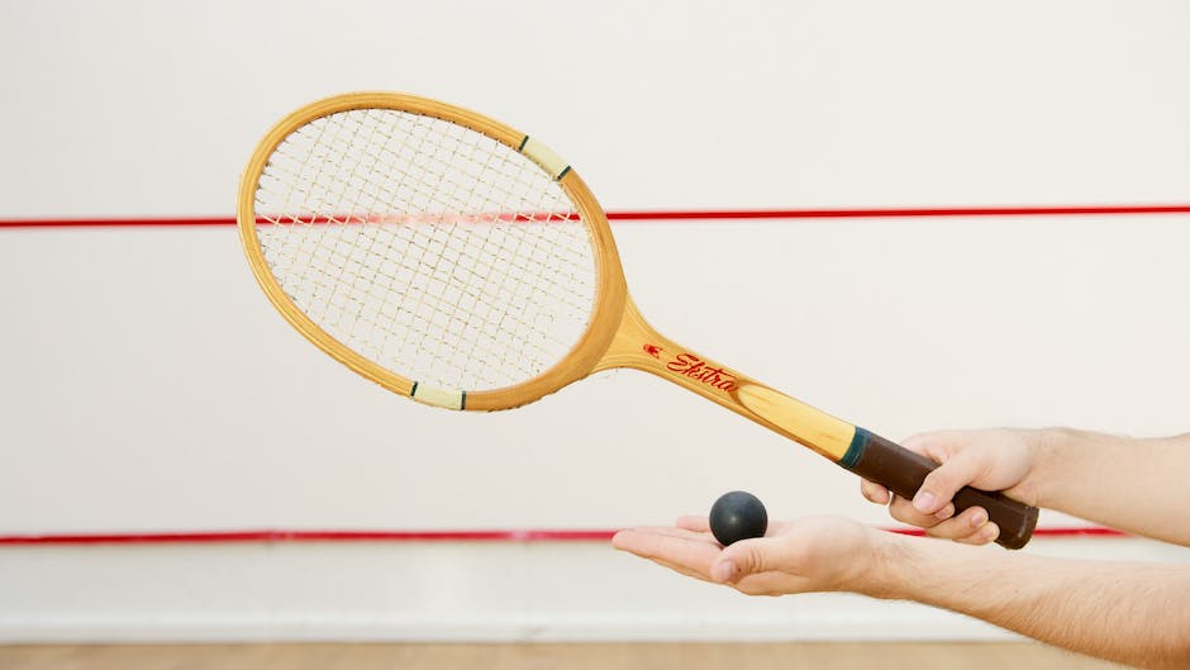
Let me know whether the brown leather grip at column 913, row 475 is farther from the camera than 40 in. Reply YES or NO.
YES
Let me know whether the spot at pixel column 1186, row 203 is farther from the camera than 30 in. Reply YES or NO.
YES
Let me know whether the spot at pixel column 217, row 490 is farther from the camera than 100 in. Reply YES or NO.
NO
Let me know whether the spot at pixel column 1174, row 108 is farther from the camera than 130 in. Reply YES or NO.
NO
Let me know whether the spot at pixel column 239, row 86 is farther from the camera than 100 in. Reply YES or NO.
NO
